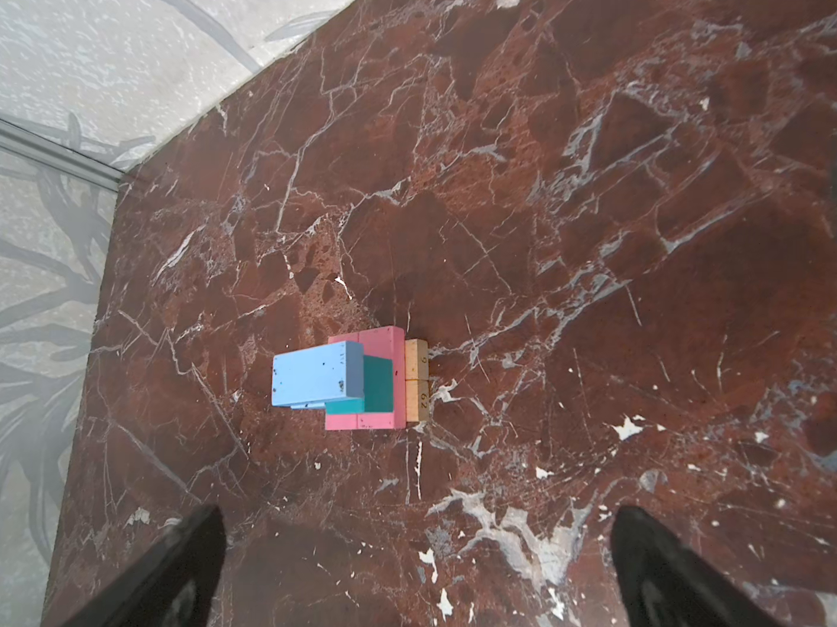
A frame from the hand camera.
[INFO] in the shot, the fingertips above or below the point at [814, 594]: above
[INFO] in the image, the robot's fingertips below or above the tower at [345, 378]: below
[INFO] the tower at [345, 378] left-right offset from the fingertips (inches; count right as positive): -1.3
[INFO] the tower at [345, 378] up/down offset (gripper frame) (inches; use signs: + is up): -1.8
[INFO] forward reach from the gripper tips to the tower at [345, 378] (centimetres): 11.0
